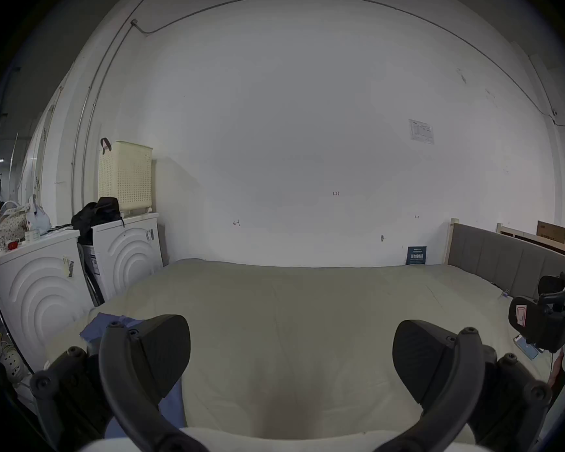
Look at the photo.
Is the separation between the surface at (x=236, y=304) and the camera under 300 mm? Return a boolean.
False

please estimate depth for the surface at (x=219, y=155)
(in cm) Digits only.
113.7

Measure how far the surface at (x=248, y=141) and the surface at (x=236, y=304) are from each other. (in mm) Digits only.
959

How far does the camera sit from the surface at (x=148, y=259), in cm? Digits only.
101.4

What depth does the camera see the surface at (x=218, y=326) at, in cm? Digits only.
53.3

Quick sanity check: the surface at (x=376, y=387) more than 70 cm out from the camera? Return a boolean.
False

